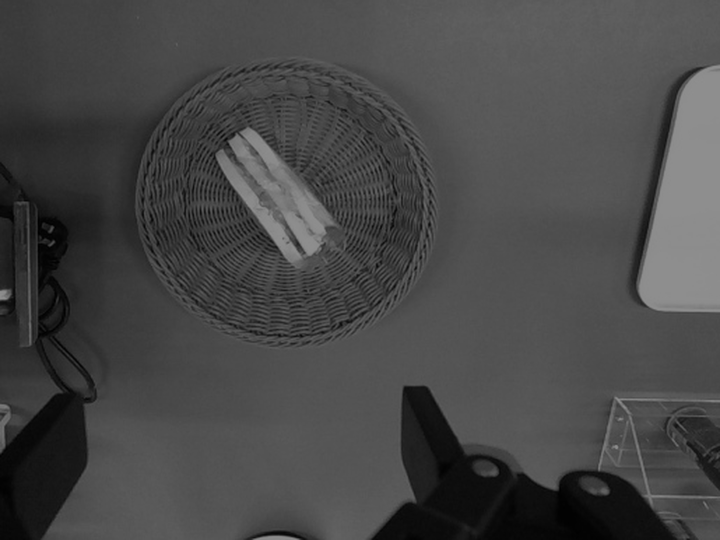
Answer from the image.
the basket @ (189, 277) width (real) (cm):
29.0
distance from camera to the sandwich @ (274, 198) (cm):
47.8
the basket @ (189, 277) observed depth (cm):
56.3
